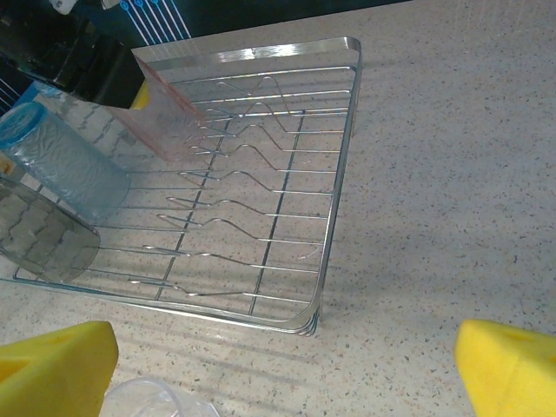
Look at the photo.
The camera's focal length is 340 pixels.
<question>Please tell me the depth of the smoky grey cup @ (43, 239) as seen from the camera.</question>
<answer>about 36.1cm</answer>
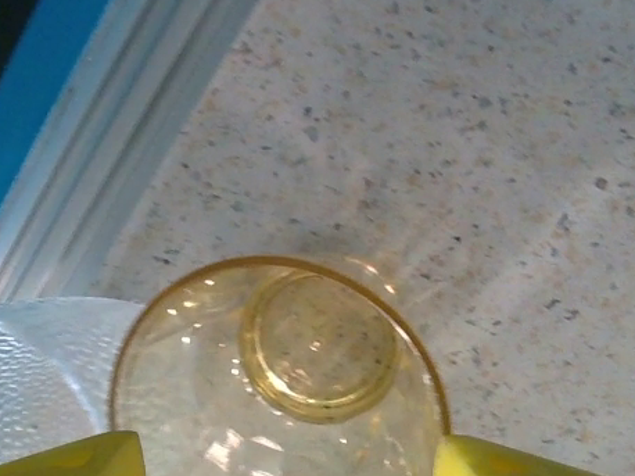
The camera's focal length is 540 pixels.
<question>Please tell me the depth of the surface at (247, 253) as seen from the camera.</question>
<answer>about 18.8cm</answer>
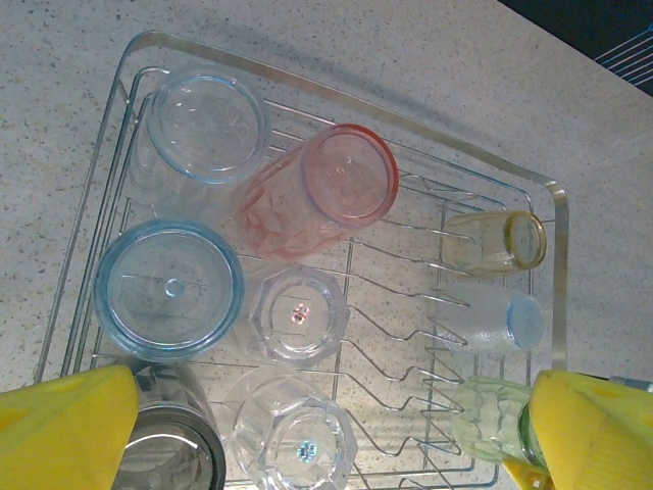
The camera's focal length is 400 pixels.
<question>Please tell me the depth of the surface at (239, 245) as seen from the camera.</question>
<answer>about 35.5cm</answer>
